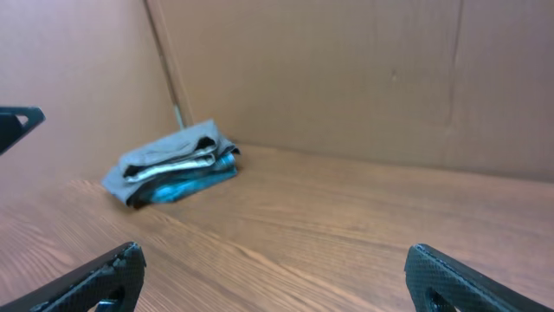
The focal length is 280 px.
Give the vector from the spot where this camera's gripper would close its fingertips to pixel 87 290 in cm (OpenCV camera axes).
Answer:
(-4.5, -0.2, -2.7)

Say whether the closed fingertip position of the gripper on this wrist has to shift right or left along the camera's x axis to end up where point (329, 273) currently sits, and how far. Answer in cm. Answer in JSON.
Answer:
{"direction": "right", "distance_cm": 7.3}

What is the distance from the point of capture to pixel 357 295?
33.3cm

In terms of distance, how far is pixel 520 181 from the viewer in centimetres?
50.2

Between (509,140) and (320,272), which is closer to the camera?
(320,272)

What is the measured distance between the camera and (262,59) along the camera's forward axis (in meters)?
0.722

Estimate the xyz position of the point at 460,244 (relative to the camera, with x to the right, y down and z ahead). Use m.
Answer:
(0.256, 0.124, 0.383)

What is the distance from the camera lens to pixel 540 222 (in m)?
0.402

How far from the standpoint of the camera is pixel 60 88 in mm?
812

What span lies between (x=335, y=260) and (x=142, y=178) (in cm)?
42.4

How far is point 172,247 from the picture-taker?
0.471 meters

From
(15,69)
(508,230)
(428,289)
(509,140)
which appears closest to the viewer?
(428,289)

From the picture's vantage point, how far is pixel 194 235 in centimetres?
49.3

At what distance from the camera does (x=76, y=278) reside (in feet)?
0.216

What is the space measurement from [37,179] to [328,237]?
2.782 ft

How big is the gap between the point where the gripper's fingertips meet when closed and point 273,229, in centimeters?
39.5

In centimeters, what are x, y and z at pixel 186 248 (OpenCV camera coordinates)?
(-14.5, 15.4, 46.3)

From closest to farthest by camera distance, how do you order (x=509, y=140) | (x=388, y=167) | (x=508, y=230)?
(x=508, y=230) → (x=509, y=140) → (x=388, y=167)

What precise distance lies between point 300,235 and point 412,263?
0.372 meters

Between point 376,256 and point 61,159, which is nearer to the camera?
point 376,256

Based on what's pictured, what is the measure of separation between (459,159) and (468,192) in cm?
9.1

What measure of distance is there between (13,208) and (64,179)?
0.150 metres

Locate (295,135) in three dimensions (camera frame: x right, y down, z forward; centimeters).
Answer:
(5.8, -5.3, 77.3)

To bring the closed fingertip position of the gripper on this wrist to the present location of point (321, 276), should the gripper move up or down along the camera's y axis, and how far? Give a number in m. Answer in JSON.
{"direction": "down", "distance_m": 0.125}

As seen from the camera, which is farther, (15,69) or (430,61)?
(15,69)

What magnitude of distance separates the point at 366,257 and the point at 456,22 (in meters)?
0.405

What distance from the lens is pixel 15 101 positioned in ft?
2.423
